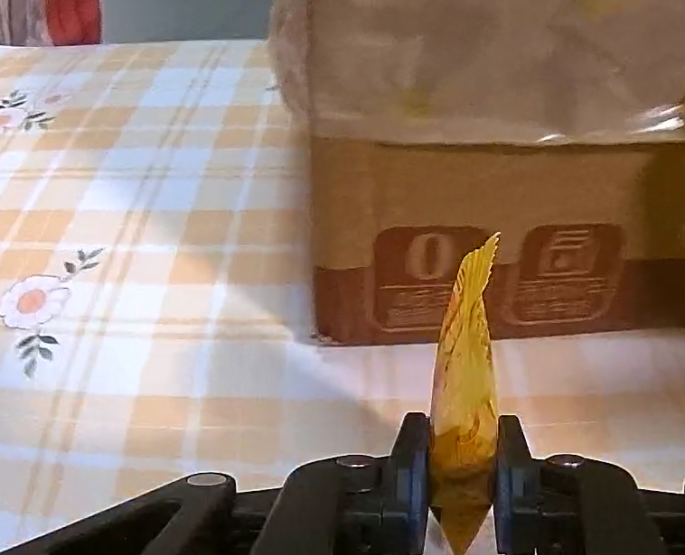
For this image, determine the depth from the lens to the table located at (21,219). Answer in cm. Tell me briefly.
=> Roughly 28.5 cm from the viewpoint.
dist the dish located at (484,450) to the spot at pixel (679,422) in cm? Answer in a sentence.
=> No dish in view, so I can't say.
